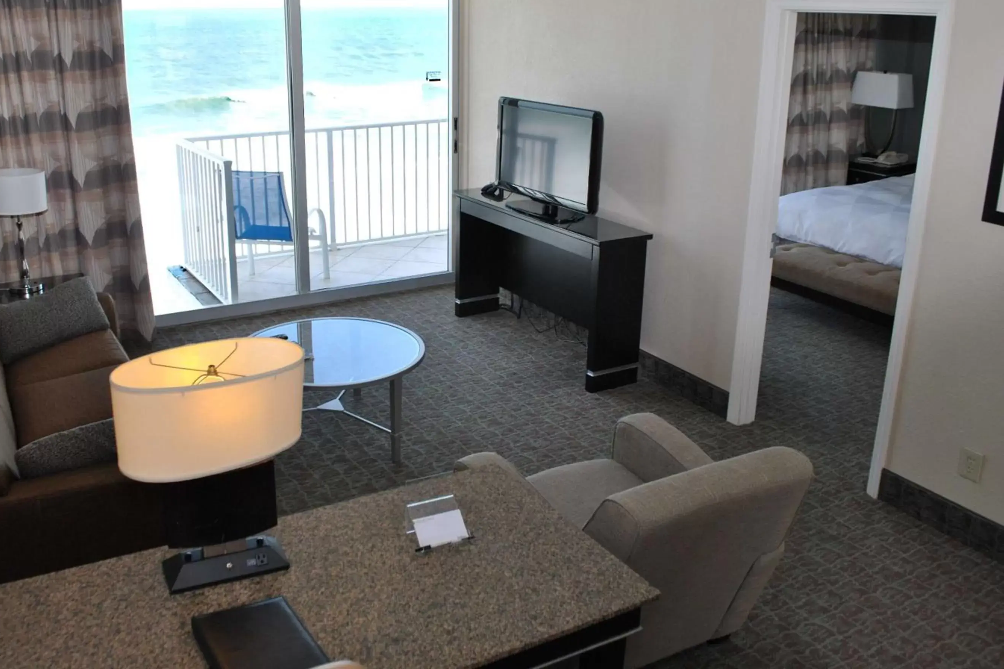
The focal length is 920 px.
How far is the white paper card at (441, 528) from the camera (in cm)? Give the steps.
Opposite edges: (415, 535), (465, 523)
True size across the view ≈ 11.6 cm
Size in pixels = √((465 − 415)² + (535 − 523)²) = 51 px
Depth = focal length × true size / size in pixels = 920 × 11.6 / 51 = 209.3 cm
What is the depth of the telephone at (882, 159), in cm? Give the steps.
Opposite edges: (857, 162), (907, 154)
True size across the view ≈ 39.1 cm
Size in pixels = √((907 − 857)² + (162 − 154)²) = 51 px
Depth = focal length × true size / size in pixels = 920 × 39.1 / 51 = 705.3 cm
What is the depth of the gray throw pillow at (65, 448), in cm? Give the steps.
Opposite edges: (16, 463), (115, 439)
True size across the view ≈ 31.2 cm
Size in pixels = √((115 − 16)² + (463 − 439)²) = 102 px
Depth = focal length × true size / size in pixels = 920 × 31.2 / 102 = 281.4 cm
